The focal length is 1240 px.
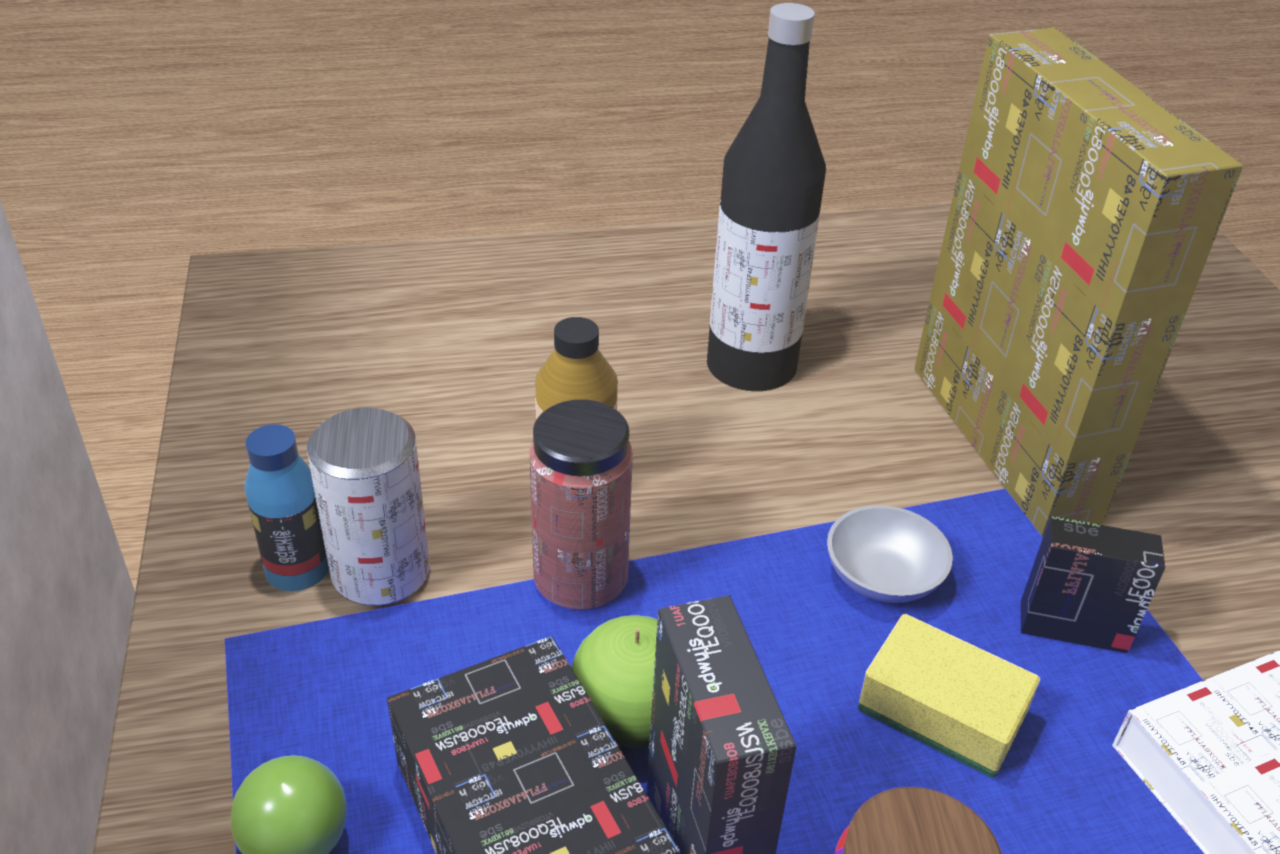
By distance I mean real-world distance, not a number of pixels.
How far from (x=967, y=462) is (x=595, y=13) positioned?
2.785 metres

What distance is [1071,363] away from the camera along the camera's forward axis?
2.685 ft

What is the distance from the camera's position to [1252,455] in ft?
3.172

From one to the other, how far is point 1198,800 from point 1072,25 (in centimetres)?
323.1

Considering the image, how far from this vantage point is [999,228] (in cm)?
87.4

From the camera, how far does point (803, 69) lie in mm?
857

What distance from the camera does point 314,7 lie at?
3.412 m

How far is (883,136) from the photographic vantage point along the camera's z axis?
294.1cm

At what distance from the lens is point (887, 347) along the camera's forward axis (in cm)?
105.9

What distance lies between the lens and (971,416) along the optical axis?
0.956 m

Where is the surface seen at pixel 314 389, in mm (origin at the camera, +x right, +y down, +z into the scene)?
(-261, -30, 991)

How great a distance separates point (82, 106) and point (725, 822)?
2866mm

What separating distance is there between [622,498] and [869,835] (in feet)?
0.952

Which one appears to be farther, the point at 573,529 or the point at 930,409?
the point at 930,409

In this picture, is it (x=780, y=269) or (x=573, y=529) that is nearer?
(x=573, y=529)

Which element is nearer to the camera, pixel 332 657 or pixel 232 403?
pixel 332 657

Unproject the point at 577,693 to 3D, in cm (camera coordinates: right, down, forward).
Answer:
(-3.5, 14.9, 69.1)
